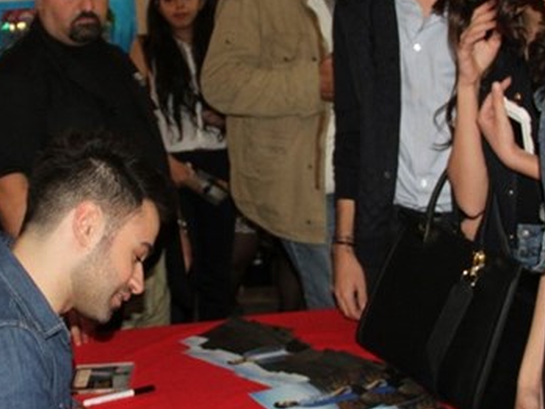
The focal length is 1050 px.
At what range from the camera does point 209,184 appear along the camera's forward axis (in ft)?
14.3

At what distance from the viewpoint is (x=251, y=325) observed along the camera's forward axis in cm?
250

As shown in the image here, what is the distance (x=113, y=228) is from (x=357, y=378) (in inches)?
29.3

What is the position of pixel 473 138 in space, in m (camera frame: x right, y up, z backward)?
(0.43, 0.14, -2.27)

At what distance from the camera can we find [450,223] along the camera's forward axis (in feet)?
7.90

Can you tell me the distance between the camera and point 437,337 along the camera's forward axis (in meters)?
1.95

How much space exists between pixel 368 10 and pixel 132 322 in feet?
3.93

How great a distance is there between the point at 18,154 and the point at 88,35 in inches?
15.9

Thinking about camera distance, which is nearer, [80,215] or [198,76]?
[80,215]

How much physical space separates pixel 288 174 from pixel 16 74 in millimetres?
870

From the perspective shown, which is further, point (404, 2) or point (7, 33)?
point (7, 33)

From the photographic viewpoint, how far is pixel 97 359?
7.86 ft

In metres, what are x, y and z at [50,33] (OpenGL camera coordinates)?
(-0.62, 0.48, -2.93)

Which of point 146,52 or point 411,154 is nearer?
point 411,154

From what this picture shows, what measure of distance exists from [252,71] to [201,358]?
3.78 ft

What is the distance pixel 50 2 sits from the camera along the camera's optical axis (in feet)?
9.53

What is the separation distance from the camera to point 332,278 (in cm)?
301

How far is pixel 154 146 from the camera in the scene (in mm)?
3082

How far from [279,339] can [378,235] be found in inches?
17.9

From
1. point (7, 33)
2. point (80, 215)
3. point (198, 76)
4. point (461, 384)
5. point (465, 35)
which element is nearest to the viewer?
point (80, 215)

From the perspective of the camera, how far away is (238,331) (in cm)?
246

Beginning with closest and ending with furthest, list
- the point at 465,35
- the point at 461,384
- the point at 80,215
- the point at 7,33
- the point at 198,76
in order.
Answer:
the point at 80,215 → the point at 461,384 → the point at 465,35 → the point at 198,76 → the point at 7,33

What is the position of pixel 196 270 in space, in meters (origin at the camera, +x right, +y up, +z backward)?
(-0.33, -0.28, -4.53)
